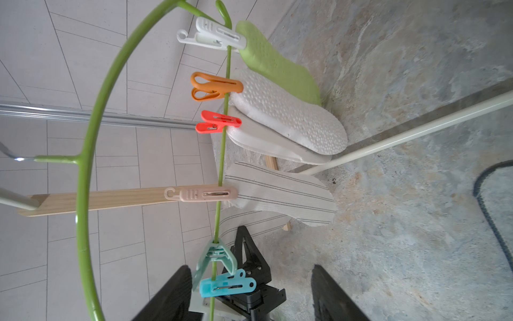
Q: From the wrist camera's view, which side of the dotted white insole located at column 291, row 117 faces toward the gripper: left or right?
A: left
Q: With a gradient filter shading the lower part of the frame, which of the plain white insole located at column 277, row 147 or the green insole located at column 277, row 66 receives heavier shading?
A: the plain white insole
